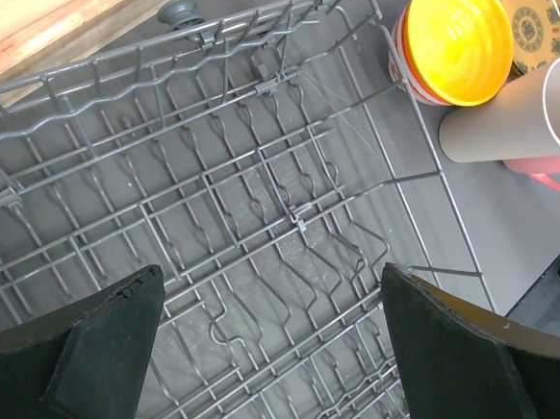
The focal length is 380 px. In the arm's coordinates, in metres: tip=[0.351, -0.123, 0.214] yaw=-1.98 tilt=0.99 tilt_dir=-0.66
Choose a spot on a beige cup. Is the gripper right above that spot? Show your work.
Beige cup: pixel (525, 123)
Where the gripper would land: (197, 263)
Offset right in the image ≈ 0.274 m
Offset up in the image ≈ 0.123 m
Image right, in the arm's axes = (cos(yaw), sin(yaw)) = (cos(-1.98), sin(-1.98)) = (-0.398, -0.917)
Image up, in the arm's axes = (-sin(yaw), cos(yaw)) = (0.917, -0.398)
Move = offset right × image right + offset up × image up = 0.274 × (-0.398, -0.917) + 0.123 × (0.917, -0.398) = (0.004, -0.300) m
Target = tip + move = (0.351, -0.123) + (0.004, -0.300) = (0.355, -0.423) m
Distance to move = √(0.004² + (-0.300)²) = 0.300 m
Lined up (within 0.02 m)? 0.300 ≥ 0.02, so no
